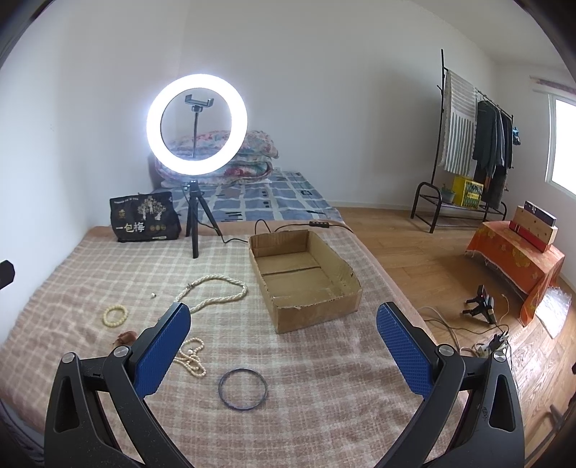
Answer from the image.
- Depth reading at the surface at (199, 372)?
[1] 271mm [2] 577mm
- 1
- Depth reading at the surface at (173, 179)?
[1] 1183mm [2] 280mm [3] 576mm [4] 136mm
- 1
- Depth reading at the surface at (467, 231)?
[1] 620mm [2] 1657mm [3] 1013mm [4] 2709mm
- 2
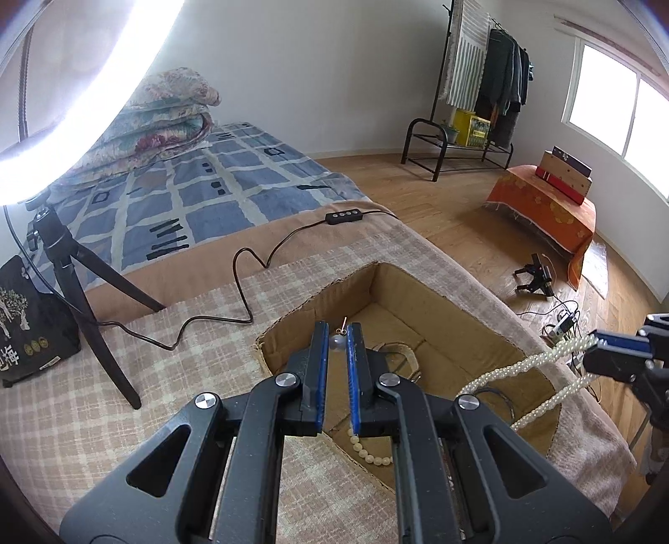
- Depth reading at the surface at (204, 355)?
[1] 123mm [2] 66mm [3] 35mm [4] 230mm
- 4
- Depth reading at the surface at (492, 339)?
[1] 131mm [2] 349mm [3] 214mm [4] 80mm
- 3
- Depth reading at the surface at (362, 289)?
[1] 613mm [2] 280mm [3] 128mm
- 2
